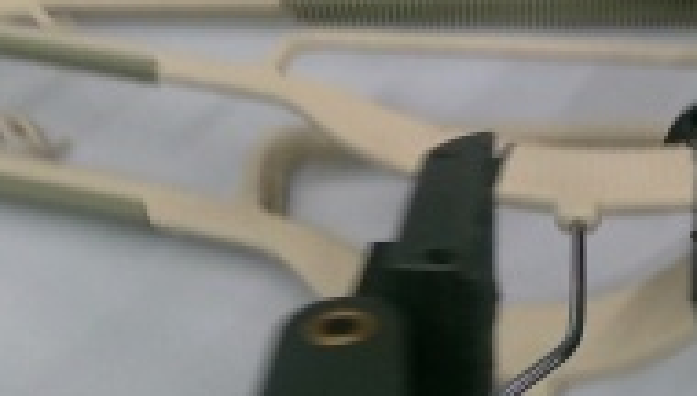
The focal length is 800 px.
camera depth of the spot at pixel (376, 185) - 23 centimetres.
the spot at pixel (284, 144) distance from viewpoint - 24 centimetres.
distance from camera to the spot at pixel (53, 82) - 26 centimetres.
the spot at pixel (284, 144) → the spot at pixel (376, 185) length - 3 centimetres.
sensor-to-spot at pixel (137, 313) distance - 23 centimetres.
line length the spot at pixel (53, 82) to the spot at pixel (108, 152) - 3 centimetres.
